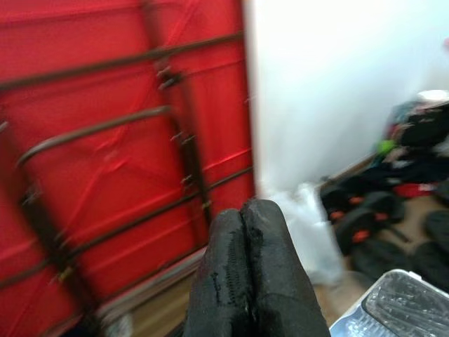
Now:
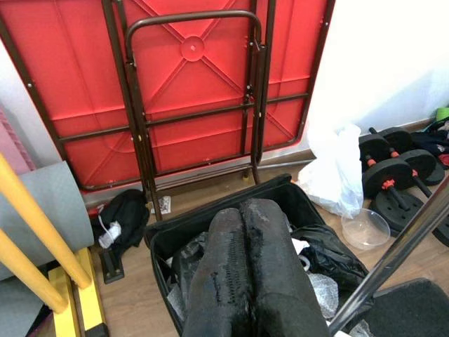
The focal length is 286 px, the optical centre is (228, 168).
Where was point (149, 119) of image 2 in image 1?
[74, 246]
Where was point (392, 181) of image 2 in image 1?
[364, 232]
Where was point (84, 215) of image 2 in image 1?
out of view
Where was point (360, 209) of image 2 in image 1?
[342, 272]
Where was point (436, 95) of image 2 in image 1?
[372, 132]
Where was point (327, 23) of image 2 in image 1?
[248, 98]
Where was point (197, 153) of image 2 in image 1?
[146, 262]
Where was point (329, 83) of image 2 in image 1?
[270, 148]
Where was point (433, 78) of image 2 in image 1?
[364, 119]
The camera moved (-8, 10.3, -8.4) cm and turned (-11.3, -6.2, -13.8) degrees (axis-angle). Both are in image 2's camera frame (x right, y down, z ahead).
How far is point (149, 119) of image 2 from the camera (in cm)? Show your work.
In image 1: (74, 246)
Lens distortion: small
Corrected for the turn = (74, 246) rotated by (11.3, 6.2, 13.8) degrees = (108, 154)
Disparity in x = 108 - 149 = -41 px
Pixels from centre = 108 - 228 = -120 px
Depth = (focal length * move right - pixels from centre * move ahead) / disparity = (286 * (-8) - (-120) * (-8.4)) / (-41) = (-2288 - 1008) / (-41) = -3296 / (-41) = 80.4 cm
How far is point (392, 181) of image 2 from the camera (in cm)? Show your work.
In image 1: (364, 232)
Lens distortion: small
Corrected for the turn = (364, 232) rotated by (11.3, 6.2, 13.8) degrees = (385, 212)
Disparity in y = 212 - 181 = 31 px
Pixels from centre = 212 - 168 = 44 px
Depth = (focal length * move down - pixels from centre * move ahead) / disparity = (286 * 10.3 - 44 * (-8.4)) / 31 = (2945.8 - (-369.6)) / 31 = 3315.4 / 31 = 106.9 cm
